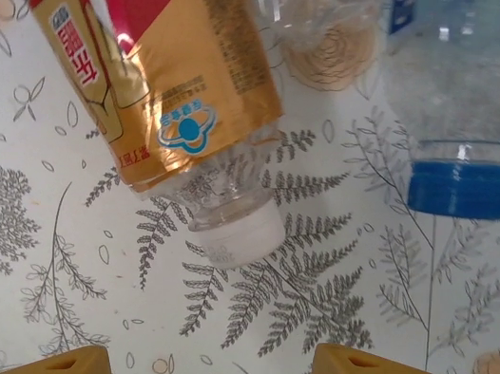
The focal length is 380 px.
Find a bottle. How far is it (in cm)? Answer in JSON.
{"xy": [171, 76], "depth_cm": 9.5}
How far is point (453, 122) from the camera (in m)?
0.13
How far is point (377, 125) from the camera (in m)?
0.16
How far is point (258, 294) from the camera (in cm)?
16.9
